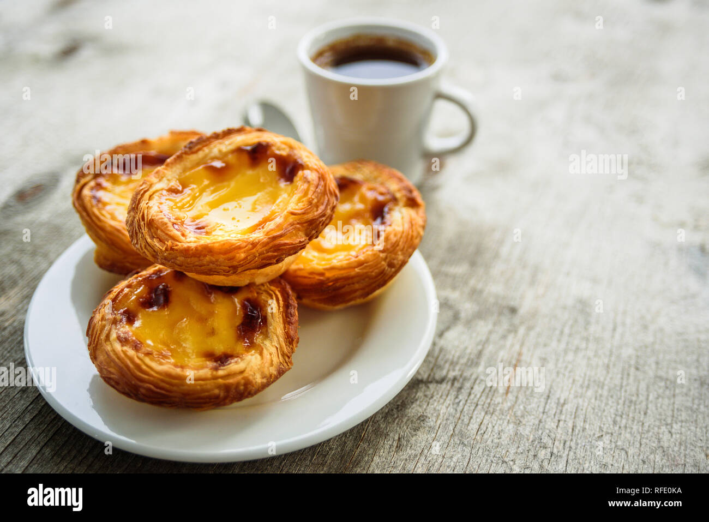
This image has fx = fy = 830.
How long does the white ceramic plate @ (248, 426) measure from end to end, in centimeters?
14.0 cm.
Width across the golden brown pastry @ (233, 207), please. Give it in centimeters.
7.7 cm.
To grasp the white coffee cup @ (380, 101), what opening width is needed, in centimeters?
9.4 cm.
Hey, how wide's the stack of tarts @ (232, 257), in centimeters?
12.8 cm.
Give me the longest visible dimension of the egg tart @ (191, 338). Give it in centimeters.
7.3 cm.
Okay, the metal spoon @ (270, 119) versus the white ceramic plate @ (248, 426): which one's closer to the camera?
The white ceramic plate.
